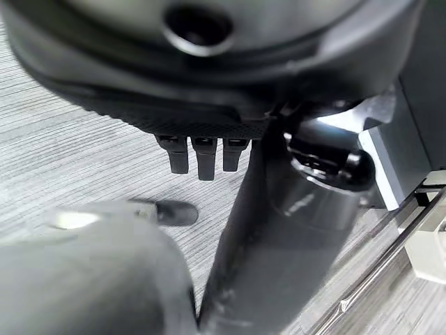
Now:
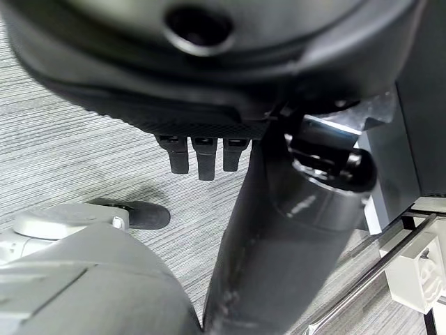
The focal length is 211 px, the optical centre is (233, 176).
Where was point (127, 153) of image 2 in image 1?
[154, 155]
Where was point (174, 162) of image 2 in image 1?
on the gripper
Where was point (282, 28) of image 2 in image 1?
on the gripper
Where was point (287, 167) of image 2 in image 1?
on the gripper
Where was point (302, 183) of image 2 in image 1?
on the gripper
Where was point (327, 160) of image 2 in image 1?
on the gripper
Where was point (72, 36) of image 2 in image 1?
on the gripper
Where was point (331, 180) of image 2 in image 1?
on the gripper
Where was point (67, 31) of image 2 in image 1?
on the gripper
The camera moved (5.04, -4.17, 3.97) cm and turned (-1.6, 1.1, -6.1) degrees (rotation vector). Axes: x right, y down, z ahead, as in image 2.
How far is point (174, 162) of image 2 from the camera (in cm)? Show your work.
In image 1: it moves with the camera, so can't triangulate
Estimated depth ≈ 15.5 cm
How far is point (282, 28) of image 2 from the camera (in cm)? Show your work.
In image 1: it moves with the camera, so can't triangulate
Estimated depth ≈ 4.4 cm
